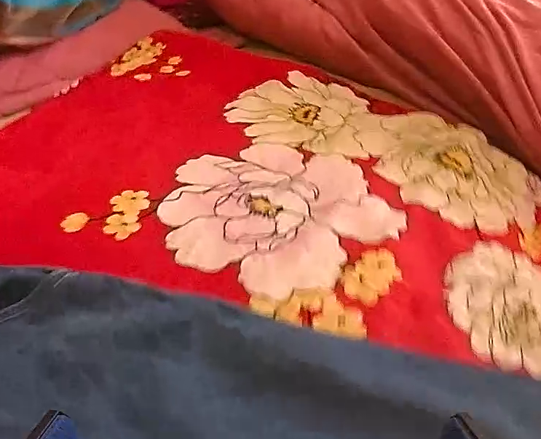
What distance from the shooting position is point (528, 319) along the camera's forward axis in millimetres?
253

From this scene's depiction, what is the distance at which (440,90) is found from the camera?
464 mm

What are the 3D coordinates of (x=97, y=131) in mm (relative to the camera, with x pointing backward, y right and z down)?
(-382, -155, -84)

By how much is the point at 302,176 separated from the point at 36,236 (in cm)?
19.8

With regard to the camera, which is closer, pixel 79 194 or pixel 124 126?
pixel 79 194

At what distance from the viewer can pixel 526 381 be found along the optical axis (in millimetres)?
213

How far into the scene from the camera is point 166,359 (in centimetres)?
19.5

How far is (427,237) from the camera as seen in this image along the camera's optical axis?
0.989 ft

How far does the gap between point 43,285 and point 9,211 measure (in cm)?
10.9

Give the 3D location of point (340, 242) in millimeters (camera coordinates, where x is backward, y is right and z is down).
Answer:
(-287, 45, 14)

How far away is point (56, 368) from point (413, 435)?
168 mm

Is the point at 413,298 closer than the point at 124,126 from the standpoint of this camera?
Yes

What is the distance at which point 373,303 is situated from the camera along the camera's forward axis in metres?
0.249

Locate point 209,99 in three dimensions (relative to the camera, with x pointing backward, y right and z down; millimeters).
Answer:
(-442, -61, -123)

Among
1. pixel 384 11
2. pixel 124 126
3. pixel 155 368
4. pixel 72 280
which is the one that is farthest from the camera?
pixel 384 11

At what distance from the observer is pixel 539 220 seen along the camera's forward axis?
342mm

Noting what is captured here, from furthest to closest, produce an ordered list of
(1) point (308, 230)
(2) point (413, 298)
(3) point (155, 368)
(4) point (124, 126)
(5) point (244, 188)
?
(4) point (124, 126), (5) point (244, 188), (1) point (308, 230), (2) point (413, 298), (3) point (155, 368)

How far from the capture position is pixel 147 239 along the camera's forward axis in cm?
27.4

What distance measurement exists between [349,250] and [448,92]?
280 millimetres

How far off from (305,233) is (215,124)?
160 millimetres

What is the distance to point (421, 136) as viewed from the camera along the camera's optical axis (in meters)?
0.408

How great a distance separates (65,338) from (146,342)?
39mm

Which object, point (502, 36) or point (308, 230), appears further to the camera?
point (502, 36)
